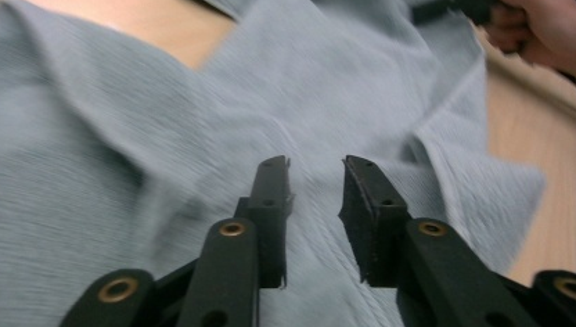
Estimate the camera's range to the spot at <14, 232>.
a: 12.5 cm b: 45.3 cm c: 23.8 cm
Answer: a: 12.5 cm
i need the depth for the spot at <375, 309>
a: 31.5 cm b: 15.8 cm
Answer: b: 15.8 cm
Looking from the camera, how much further away is the spot at <385, 94> than the spot at <280, 205>?
a: 12.8 cm b: 46.8 cm c: 19.7 cm d: 30.4 cm
Answer: c: 19.7 cm
